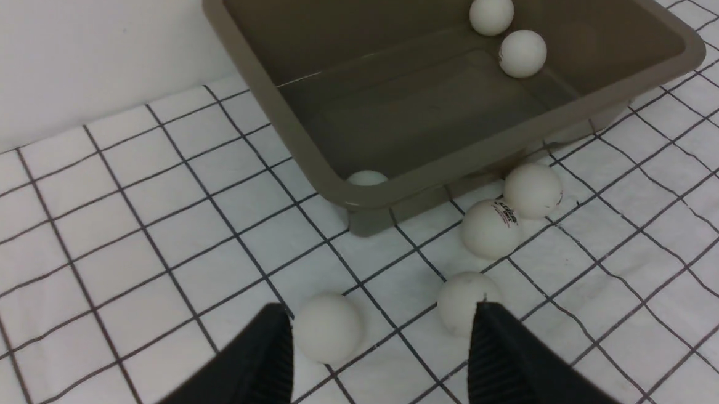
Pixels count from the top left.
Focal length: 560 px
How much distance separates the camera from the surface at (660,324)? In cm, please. Around 35.9 centimetres
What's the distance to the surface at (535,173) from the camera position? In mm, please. Around 389 millimetres
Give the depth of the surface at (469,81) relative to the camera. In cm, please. Around 49.5 centimetres
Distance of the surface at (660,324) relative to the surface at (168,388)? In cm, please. Around 30.9 centimetres
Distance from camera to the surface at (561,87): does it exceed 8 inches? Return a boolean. True
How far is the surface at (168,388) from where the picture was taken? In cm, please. Around 32.3 centimetres
